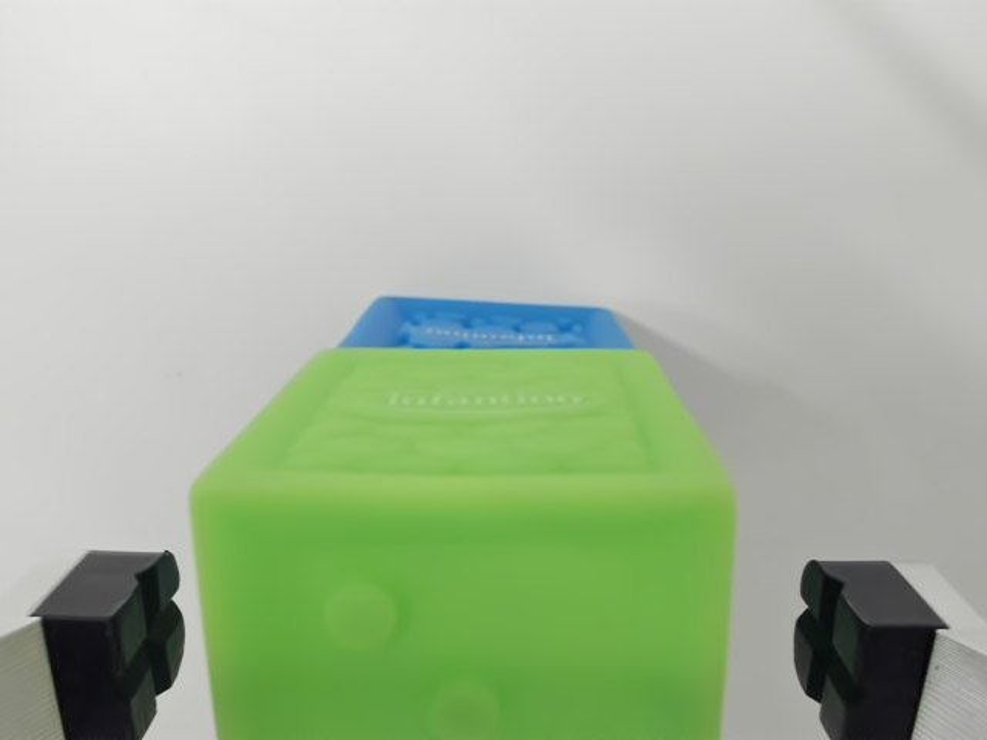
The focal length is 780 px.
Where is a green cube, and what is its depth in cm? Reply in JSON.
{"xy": [457, 546], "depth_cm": 7.7}
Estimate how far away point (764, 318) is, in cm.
17.7
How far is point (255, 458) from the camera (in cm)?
8.2
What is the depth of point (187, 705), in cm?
20.3
